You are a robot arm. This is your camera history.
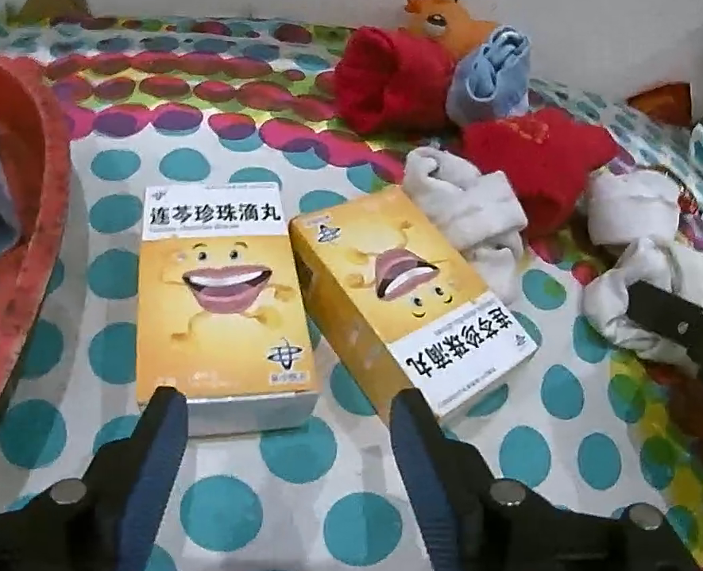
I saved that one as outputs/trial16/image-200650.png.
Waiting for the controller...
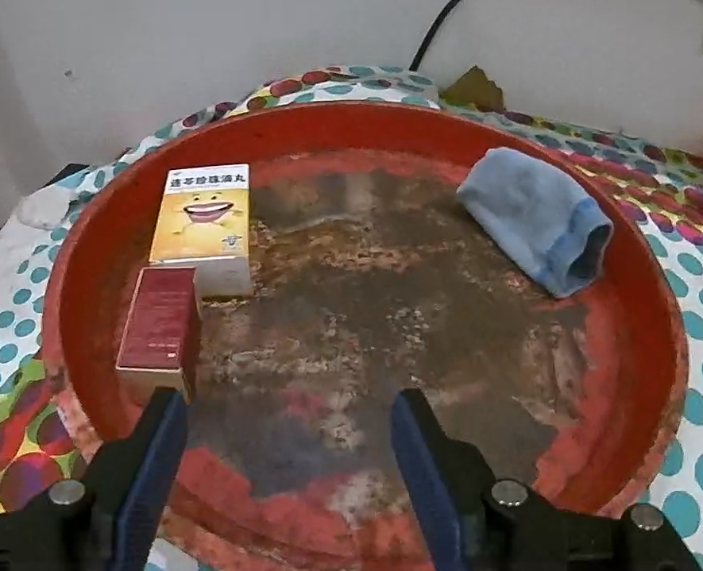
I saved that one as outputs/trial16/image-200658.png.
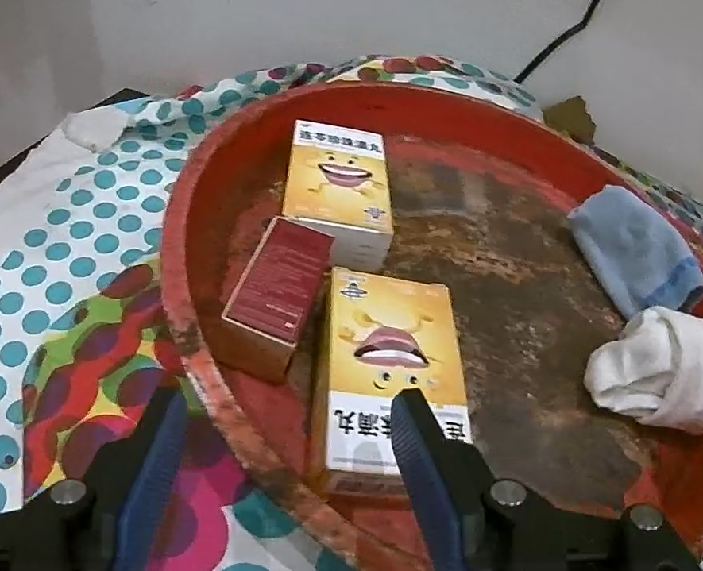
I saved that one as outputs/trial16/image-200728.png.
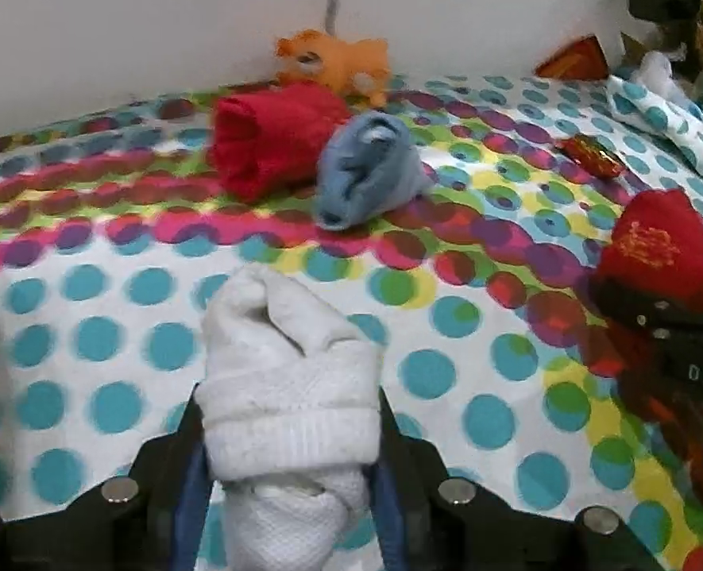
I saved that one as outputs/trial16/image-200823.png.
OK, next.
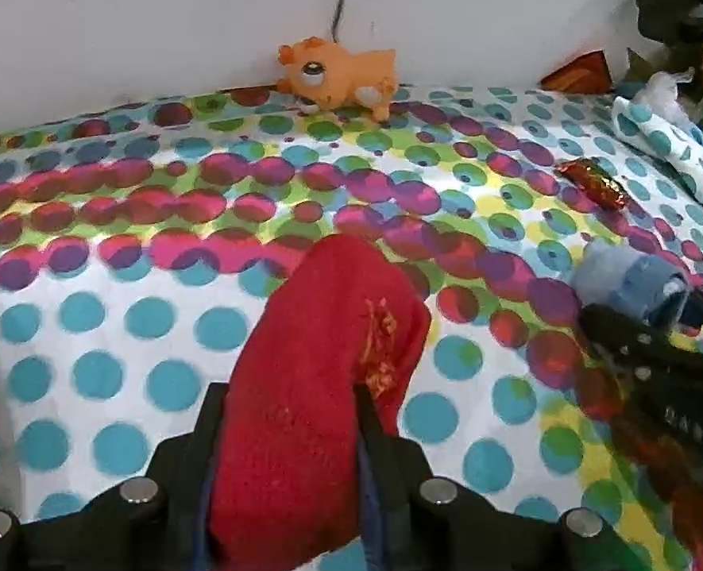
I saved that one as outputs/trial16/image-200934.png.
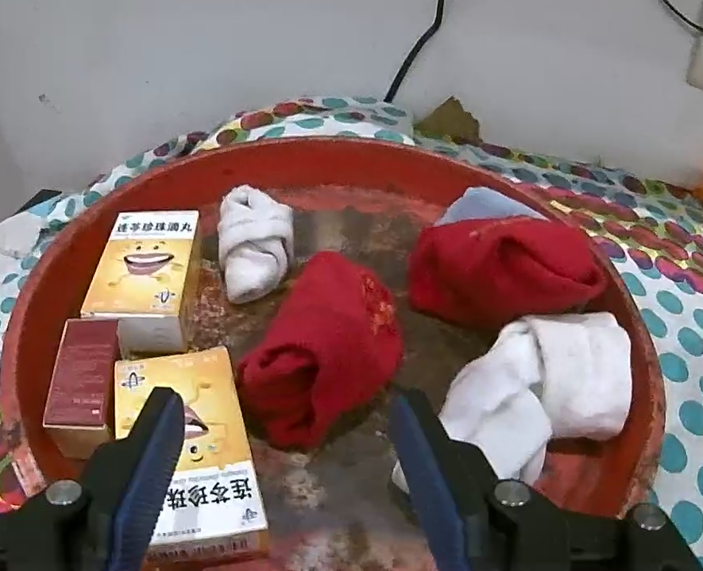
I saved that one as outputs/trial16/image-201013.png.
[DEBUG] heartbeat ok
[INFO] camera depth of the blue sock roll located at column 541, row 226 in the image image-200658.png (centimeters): 26.7
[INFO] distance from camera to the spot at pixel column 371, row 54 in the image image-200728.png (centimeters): 46.2
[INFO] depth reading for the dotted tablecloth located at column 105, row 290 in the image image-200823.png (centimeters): 21.0
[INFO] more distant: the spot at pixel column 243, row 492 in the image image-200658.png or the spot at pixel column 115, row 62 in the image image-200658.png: spot at pixel column 115, row 62 in the image image-200658.png
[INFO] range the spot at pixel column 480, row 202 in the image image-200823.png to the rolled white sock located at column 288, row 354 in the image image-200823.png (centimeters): 20.5
